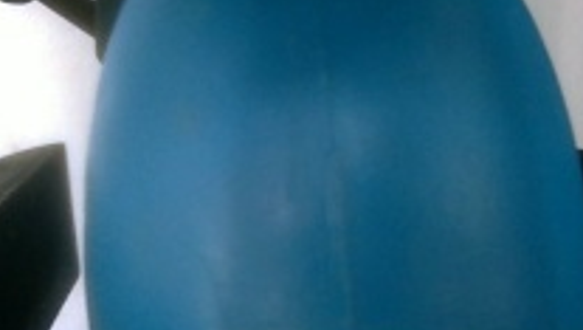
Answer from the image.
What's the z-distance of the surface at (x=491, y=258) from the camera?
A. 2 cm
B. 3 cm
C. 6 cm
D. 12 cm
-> C
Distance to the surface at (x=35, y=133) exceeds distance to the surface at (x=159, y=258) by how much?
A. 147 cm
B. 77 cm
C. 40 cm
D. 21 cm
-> D
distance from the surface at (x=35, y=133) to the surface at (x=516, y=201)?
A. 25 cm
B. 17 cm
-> A
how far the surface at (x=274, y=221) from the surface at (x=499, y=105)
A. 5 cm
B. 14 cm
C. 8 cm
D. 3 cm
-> D
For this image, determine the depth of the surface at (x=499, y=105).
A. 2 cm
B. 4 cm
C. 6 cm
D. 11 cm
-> C
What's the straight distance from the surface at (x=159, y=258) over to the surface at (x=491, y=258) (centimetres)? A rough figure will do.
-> 3 cm
